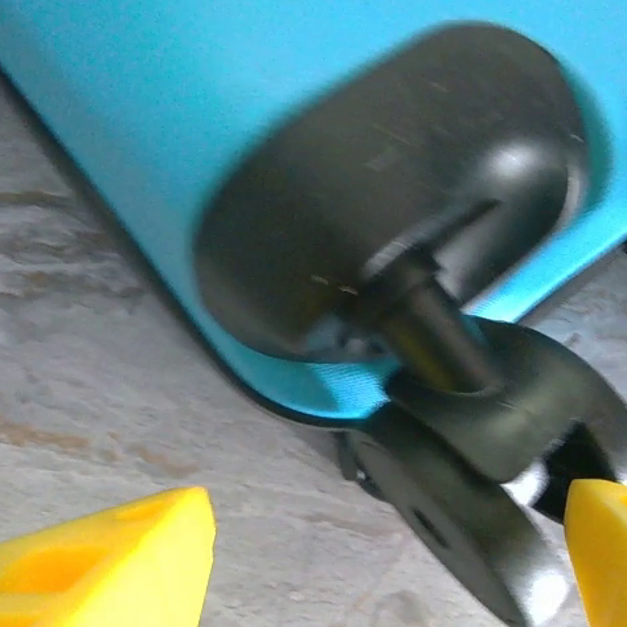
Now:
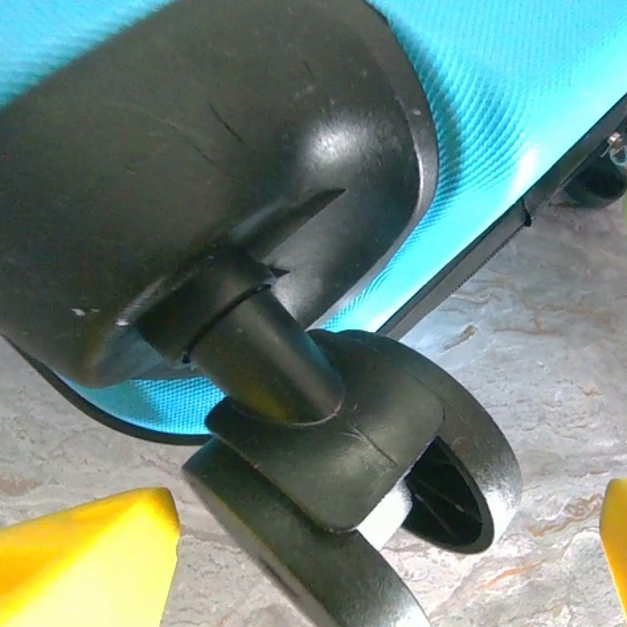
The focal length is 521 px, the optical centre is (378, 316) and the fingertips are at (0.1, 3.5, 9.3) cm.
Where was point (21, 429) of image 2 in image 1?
[183, 420]
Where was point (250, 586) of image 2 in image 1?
[382, 572]
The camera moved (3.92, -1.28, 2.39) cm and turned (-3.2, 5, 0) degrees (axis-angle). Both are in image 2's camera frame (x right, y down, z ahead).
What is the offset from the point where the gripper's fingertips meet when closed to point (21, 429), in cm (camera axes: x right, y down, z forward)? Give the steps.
In image 1: (183, 420)
Lens distortion: small
With the camera's turn undone = (183, 420) rotated by (3.2, -5, 0) degrees = (131, 393)
Shift in x = 131 - 21 = 110 px
Pixels from centre = 131 - 378 = -247 px
Depth = (focal length * move right - pixels from centre * move ahead) / shift = (521 * 3.92 - (-247) * 2.39) / 110 = (2042.32 - (-590.33)) / 110 = 2632.65 / 110 = 23.9 cm
Right of the camera ≈ -16.6 cm
Down from the camera ≈ 5.2 cm
Offset = (right, down, depth) - fingertips = (-16.6, 5.2, 23.9) - (0.1, 3.5, 9.3) = (-16.7, 1.7, 14.6) cm
Would closing now pinch that exact spot? no
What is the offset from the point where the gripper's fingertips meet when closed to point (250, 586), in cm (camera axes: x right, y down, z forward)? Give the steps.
In image 1: (382, 572)
Lens distortion: small
With the camera's turn undone = (382, 572) rotated by (3.2, -5, 0) degrees = (337, 538)
Shift in x = 337 - 250 = 87 px
Pixels from centre = 337 - 378 = -41 px
Depth = (focal length * move right - pixels from centre * move ahead) / shift = (521 * 3.92 - (-41) * 2.39) / 87 = (2042.32 - (-97.99)) / 87 = 2140.31 / 87 = 24.6 cm
Right of the camera ≈ -6.1 cm
Down from the camera ≈ 12.9 cm
Offset = (right, down, depth) - fingertips = (-6.1, 12.9, 24.6) - (0.1, 3.5, 9.3) = (-6.2, 9.4, 15.3) cm
Would closing now pinch that exact spot? no
